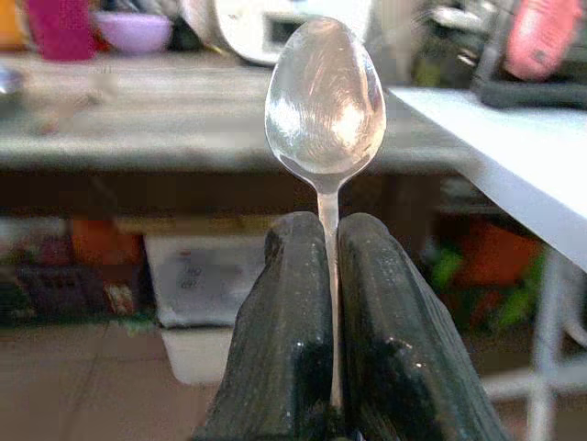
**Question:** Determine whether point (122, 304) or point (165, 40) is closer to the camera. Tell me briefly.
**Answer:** Looks like point (165, 40).

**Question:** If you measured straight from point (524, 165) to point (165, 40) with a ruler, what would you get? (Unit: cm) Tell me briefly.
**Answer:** Around 71.0 centimeters.

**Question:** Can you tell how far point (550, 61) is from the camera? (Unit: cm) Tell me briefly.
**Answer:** That's 63.0 centimeters.

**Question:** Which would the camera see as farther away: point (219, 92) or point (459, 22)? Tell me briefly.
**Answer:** Point (459, 22), it's more distant.

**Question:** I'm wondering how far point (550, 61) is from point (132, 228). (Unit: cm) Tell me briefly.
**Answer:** It comes to 93.9 centimeters.

